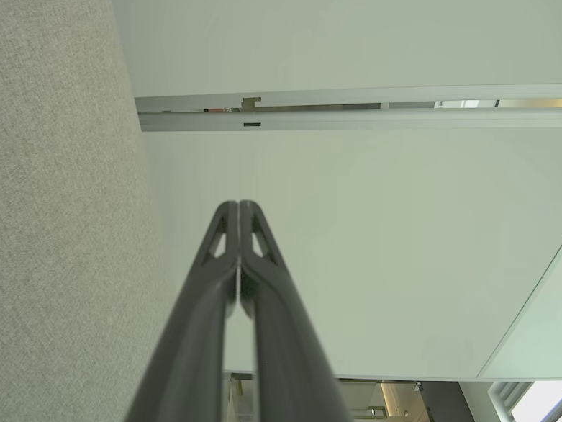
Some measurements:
The spot at [9, 304] has a depth from the camera of 17.4 cm.
The depth of the spot at [7, 150] is 16.8 cm.
The distance separating the spot at [507, 55] and the spot at [7, 150] is roughly 76.8 cm.
Measured point to point, the spot at [367, 319] and the spot at [273, 181] are 55.1 cm apart.
Seen from the camera, the spot at [273, 181] lies at a depth of 78.1 cm.
Straight-line distance, the spot at [9, 304] to the spot at [372, 32]: 64.7 cm.
